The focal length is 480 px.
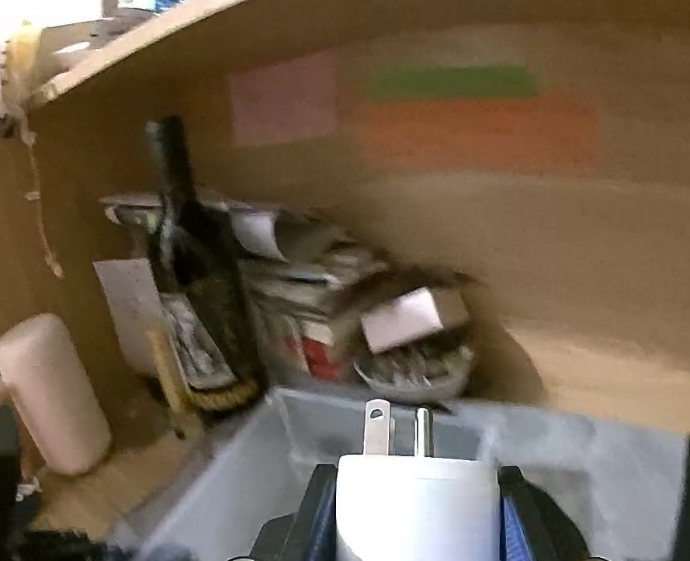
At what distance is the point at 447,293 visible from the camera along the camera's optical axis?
1.376ft

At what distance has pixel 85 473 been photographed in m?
0.413

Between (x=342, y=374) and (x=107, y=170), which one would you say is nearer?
(x=342, y=374)

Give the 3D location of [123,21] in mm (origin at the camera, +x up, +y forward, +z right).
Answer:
(210, 310, -178)

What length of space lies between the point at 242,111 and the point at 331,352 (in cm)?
29.7

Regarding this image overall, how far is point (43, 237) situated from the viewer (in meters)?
0.428

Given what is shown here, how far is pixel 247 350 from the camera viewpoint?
1.330 feet

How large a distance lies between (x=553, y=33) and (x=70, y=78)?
1.237ft

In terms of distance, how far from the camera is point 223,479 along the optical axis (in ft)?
0.926

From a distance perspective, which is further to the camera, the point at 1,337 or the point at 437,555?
the point at 1,337

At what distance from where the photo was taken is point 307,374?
17.24 inches

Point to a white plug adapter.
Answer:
(417,521)

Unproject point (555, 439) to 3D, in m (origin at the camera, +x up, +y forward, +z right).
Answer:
(-0.125, 0.343, 0.168)

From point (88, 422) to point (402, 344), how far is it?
0.321m

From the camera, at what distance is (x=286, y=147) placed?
503 millimetres

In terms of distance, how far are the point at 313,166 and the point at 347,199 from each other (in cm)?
5.1

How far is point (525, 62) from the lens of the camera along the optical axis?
338 millimetres
